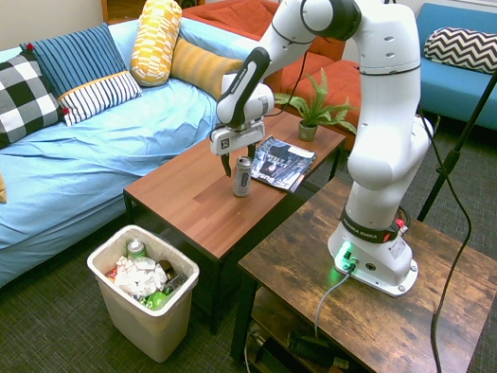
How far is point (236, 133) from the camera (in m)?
1.19
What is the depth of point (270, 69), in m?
0.91
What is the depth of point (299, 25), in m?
0.83
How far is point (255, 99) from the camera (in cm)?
103.8
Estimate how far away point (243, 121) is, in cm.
103.0
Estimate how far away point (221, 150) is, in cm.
118.6
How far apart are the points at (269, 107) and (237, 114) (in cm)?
12.0
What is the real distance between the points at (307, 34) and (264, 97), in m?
0.24
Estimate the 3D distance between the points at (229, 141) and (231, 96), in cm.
22.5
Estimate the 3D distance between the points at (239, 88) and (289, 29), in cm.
19.3
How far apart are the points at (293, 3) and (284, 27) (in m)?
0.06
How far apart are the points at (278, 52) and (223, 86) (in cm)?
27.0
